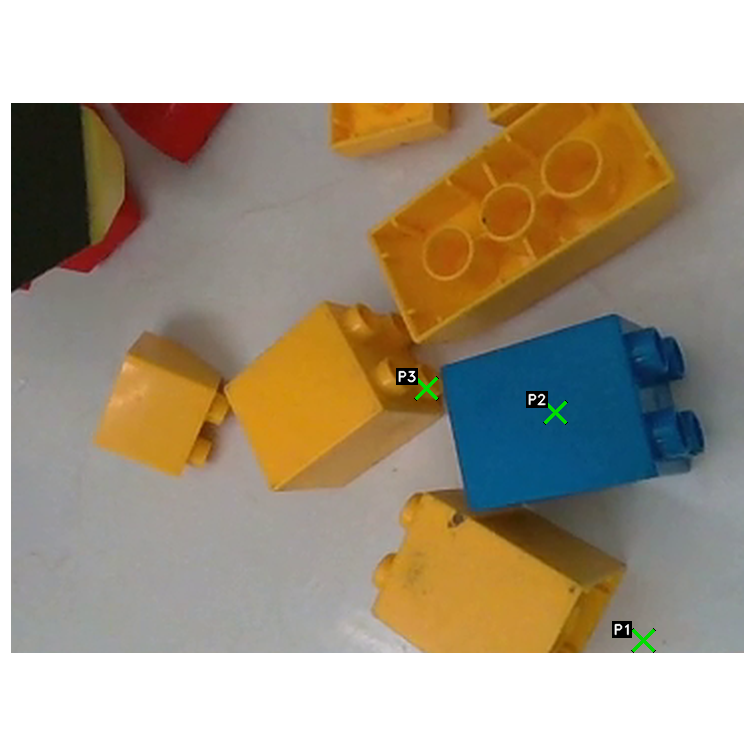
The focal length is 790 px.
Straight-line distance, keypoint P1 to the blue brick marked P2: six centimetres.
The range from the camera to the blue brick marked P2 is sixteen centimetres.
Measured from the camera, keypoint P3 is nineteen centimetres away.
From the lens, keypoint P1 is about seventeen centimetres away.
